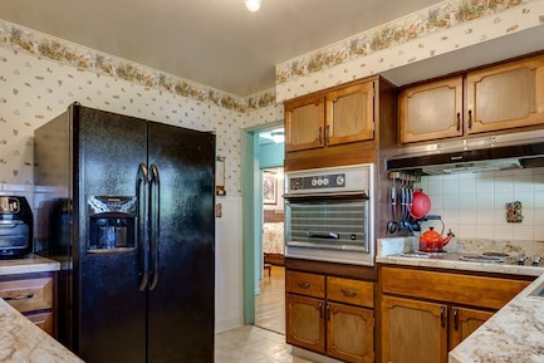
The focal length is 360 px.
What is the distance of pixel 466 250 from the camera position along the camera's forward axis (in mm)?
2543

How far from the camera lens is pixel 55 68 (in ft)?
8.63

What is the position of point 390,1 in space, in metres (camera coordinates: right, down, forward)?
(0.71, -1.07, 2.22)

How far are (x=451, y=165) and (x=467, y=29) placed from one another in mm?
789

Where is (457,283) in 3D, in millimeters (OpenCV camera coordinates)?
(1090, 601, 2058)

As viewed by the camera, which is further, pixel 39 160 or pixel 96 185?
pixel 39 160

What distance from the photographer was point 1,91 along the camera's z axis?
238 cm

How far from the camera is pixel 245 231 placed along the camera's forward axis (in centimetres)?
378

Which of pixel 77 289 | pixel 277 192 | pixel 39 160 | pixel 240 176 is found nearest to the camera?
pixel 77 289

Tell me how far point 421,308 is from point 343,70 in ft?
5.68

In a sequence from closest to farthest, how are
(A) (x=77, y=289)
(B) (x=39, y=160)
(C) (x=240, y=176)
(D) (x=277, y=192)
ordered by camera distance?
1. (A) (x=77, y=289)
2. (B) (x=39, y=160)
3. (C) (x=240, y=176)
4. (D) (x=277, y=192)

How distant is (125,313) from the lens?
2.00 m

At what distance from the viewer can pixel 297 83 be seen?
298 centimetres

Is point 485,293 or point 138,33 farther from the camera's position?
point 138,33

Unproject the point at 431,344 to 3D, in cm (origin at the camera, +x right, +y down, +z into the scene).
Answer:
(98, 101, 213)

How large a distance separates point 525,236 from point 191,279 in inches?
87.2

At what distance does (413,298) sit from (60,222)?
2170 millimetres

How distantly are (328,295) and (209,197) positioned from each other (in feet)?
3.77

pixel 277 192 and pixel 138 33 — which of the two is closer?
pixel 138 33

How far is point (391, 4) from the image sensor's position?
2.24 m

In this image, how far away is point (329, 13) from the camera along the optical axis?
92.0 inches

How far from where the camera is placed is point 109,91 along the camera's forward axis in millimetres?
2913

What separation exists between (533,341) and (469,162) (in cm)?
157
